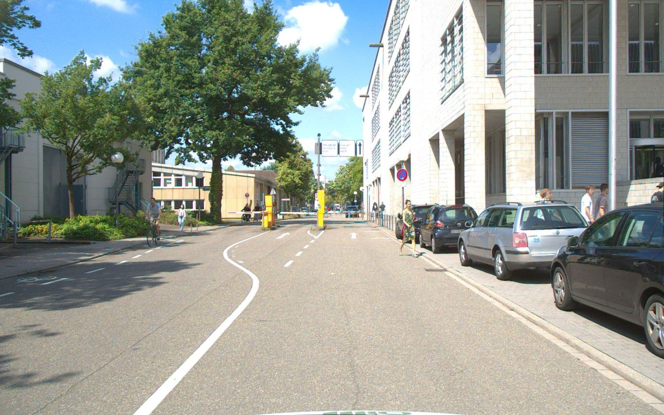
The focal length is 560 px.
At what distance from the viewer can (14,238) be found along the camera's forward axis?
24.4 metres

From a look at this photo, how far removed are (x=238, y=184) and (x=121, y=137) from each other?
1447 inches

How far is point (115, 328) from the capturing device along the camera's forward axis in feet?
22.6

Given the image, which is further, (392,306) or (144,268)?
(144,268)

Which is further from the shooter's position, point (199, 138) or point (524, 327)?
point (199, 138)

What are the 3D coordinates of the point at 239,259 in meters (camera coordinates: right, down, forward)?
(-2.81, 1.51, 15.99)

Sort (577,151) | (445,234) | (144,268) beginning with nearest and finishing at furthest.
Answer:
(144,268) < (445,234) < (577,151)

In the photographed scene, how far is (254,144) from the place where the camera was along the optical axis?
160ft

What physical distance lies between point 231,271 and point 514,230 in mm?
6330

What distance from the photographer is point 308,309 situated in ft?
27.0

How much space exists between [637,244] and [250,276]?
26.0ft

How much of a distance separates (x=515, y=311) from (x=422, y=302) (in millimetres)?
1432

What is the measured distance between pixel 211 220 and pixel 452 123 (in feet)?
84.9

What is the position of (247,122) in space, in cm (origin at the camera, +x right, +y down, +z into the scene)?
(-796, -683, 4909)

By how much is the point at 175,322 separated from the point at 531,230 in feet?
21.8

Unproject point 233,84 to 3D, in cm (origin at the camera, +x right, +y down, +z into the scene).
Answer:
(-757, -829, 4064)

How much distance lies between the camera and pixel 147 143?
4130cm

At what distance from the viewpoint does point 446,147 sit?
26.8 m

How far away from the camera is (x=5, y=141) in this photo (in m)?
28.8

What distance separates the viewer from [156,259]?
16456 millimetres

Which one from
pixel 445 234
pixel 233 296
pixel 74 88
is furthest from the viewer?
pixel 74 88

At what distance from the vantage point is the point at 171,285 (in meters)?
10.7
